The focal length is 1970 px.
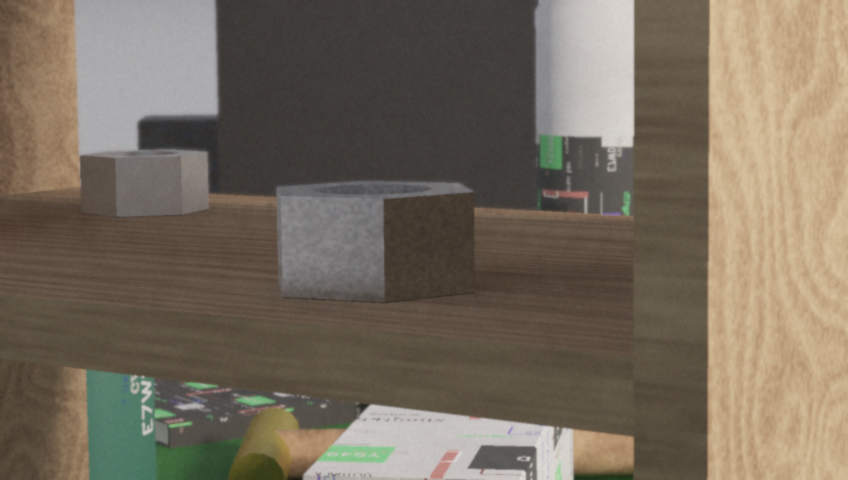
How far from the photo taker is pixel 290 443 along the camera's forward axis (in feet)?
3.182

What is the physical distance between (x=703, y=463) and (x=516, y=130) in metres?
3.062

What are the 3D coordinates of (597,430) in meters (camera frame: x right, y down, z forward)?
(0.029, 0.031, 0.326)

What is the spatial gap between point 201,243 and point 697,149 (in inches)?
8.16

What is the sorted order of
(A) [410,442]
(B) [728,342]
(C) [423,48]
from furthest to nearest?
1. (C) [423,48]
2. (A) [410,442]
3. (B) [728,342]

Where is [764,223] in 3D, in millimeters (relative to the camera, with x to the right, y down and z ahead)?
(56, -3, 327)

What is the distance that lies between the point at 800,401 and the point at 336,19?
3.014 m

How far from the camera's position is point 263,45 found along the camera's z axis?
10.886 ft

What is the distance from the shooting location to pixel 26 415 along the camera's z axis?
653 mm

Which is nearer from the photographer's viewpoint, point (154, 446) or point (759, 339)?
point (759, 339)

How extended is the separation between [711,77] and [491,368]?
64mm

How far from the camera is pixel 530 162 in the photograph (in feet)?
11.069

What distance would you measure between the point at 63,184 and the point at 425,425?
0.585ft

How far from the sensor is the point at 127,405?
2.908 ft

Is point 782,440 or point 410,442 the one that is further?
point 410,442

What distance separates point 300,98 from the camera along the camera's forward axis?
131.20 inches

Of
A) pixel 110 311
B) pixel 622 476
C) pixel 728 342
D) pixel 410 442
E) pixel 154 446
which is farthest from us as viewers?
pixel 622 476

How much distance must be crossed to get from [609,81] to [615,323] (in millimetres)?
862

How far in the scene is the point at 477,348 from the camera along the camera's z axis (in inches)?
13.29

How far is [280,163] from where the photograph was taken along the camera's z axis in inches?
131.57

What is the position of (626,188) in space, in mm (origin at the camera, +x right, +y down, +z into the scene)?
(125, -32, 1214)

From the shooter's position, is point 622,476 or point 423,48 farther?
point 423,48

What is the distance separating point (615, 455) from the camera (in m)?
0.967
